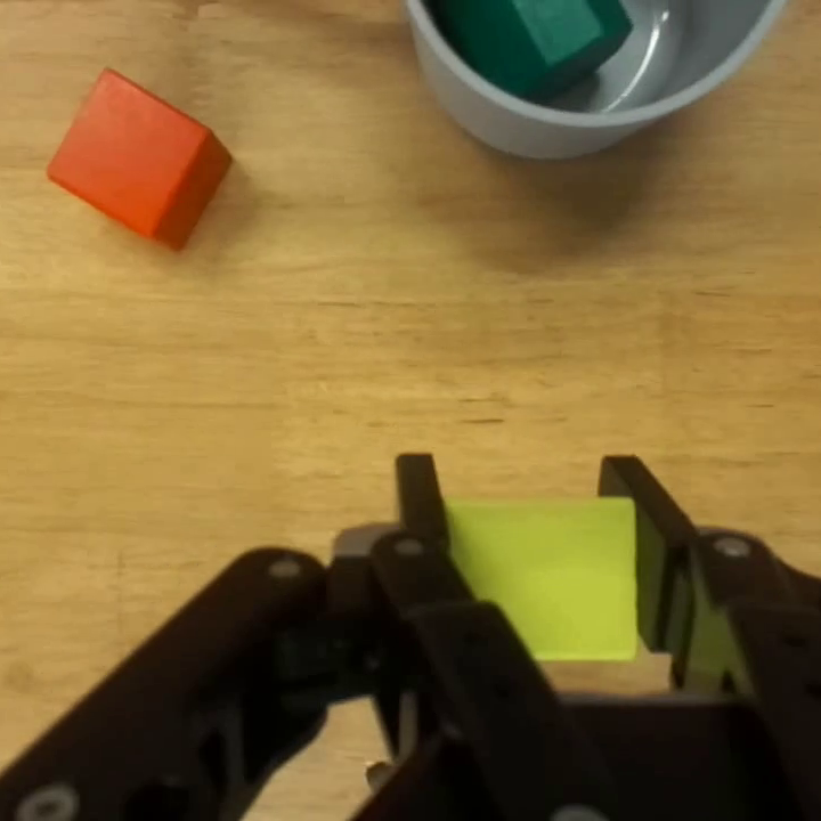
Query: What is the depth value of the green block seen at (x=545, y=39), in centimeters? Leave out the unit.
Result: 19.6
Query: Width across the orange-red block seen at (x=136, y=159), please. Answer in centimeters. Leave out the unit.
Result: 4.0
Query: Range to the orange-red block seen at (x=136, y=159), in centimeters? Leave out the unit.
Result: 21.4
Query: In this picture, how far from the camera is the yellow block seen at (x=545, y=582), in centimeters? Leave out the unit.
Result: 14.6
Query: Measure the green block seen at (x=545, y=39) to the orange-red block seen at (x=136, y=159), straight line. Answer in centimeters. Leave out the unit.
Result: 10.5
